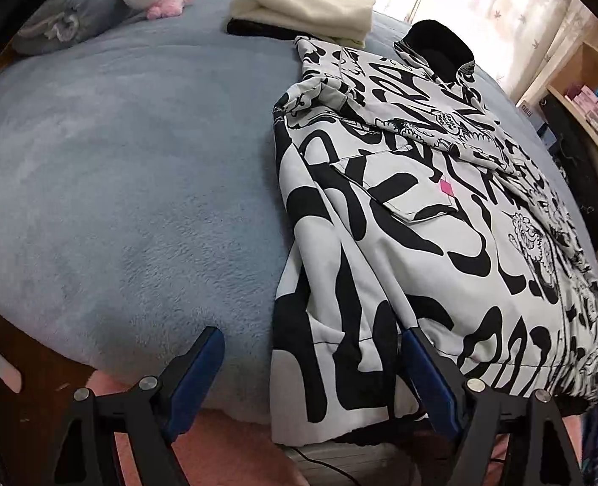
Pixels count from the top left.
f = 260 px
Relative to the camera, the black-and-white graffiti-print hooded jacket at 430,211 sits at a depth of 16.0 centimeters.
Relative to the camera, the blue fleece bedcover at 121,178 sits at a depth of 15.5 centimeters.
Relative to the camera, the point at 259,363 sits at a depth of 12.1 centimeters.
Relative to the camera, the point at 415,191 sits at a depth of 17.1 centimeters.
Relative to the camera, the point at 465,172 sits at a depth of 26.8 centimeters.
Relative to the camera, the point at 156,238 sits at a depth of 14.0 centimeters.
